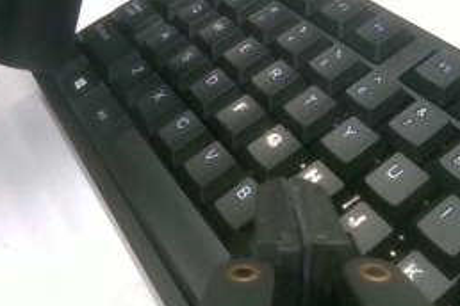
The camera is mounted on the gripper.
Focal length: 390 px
From the camera's view, is the claim 'the key seen at (348, 148) is not left of the space bar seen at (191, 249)' mistaken? Format: JSON
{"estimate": "no"}
If a robot used the key seen at (348, 148)'s position as its estimate of where the space bar is, which way would that estimate be off in the image, left or right? Format: JSON
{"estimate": "right"}
